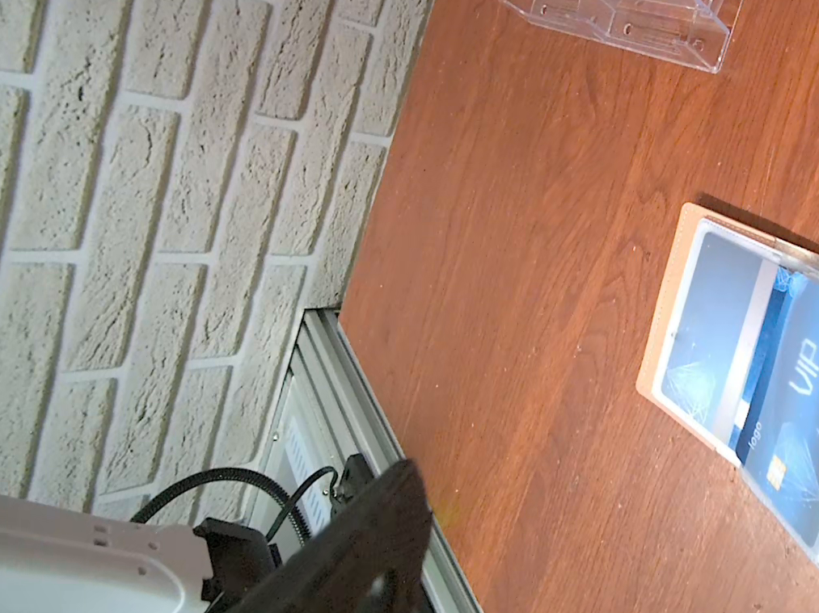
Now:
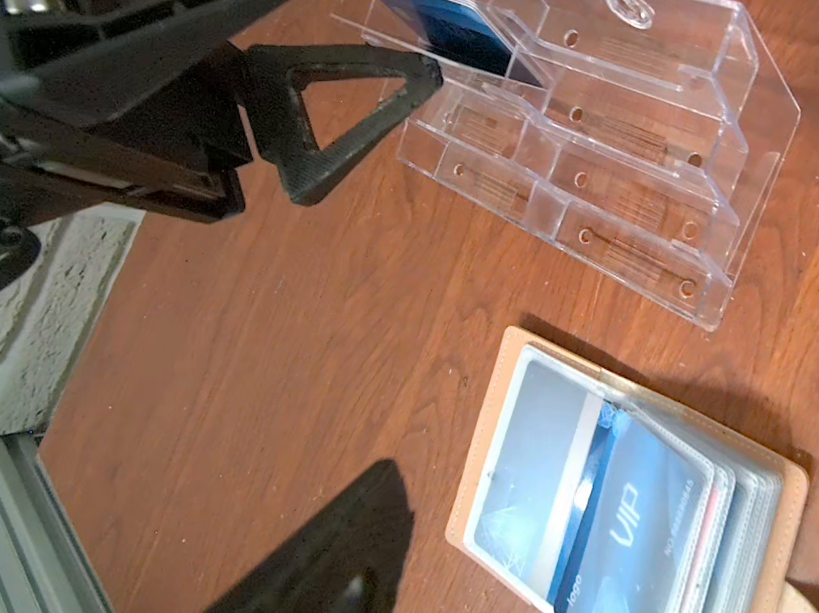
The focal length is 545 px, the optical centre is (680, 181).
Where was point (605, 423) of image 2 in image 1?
[781, 287]
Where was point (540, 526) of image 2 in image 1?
[721, 379]
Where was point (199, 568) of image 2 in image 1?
[448, 408]
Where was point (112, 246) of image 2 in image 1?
[373, 166]
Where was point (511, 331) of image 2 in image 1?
[687, 207]
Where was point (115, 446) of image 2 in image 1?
[385, 315]
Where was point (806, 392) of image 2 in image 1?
out of view
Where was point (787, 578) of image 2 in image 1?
out of view
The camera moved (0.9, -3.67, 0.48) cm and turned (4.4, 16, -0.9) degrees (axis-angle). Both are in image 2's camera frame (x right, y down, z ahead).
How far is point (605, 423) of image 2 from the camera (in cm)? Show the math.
Match in image 1: (781, 287)
Lens distortion: small, but non-square pixels can throw off triangulation
Depth: about 24.4 cm
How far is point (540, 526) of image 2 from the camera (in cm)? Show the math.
Match in image 1: (721, 379)
Lens distortion: small, but non-square pixels can throw off triangulation
Depth: about 25.0 cm
